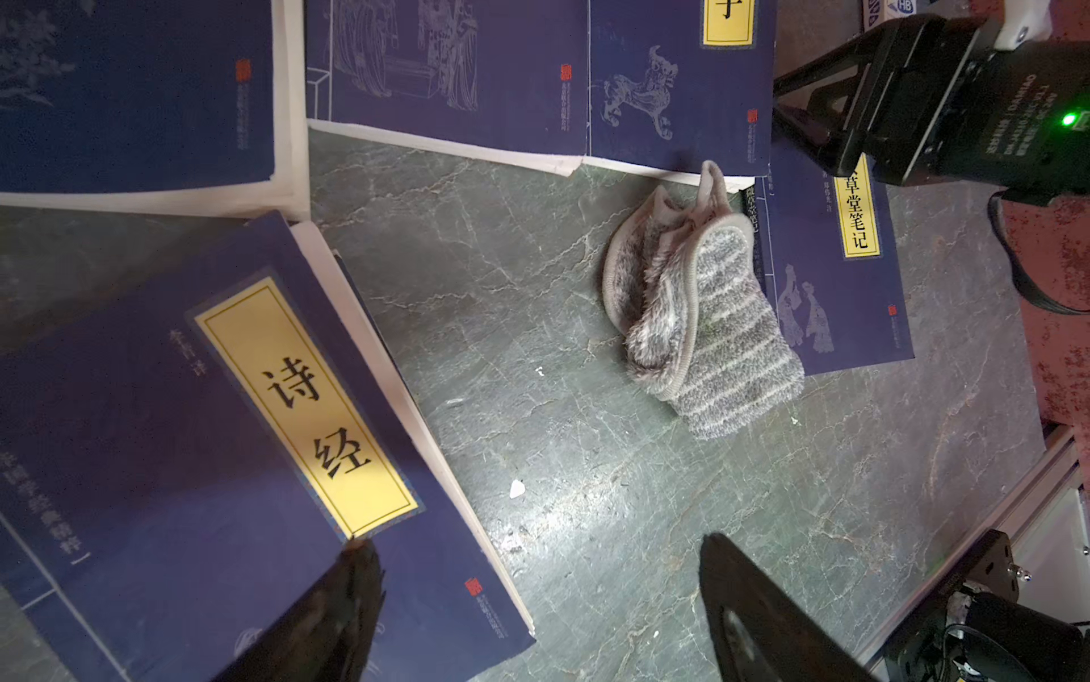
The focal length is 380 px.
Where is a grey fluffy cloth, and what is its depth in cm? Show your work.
Pixel: (713, 361)
Opposite edges: (652, 194), (737, 429)
Size in pixels = sqrt((737 - 652)^2 + (429 - 194)^2) = 250 px
True size ≈ 13.1 cm
Depth = focal length * true size / size in pixels = 380 * 13.1 / 250 = 19.9 cm
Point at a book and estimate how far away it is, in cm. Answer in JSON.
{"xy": [633, 86], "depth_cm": 22.1}
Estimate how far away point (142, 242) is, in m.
0.149
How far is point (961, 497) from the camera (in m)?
0.367
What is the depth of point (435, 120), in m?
0.182
